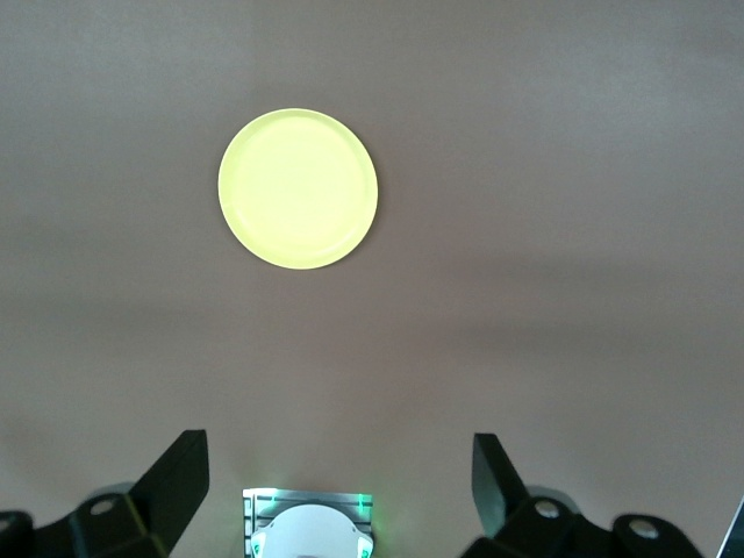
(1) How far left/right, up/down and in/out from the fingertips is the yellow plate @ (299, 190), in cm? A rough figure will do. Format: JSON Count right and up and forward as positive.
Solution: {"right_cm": -8, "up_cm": 12, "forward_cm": 39}
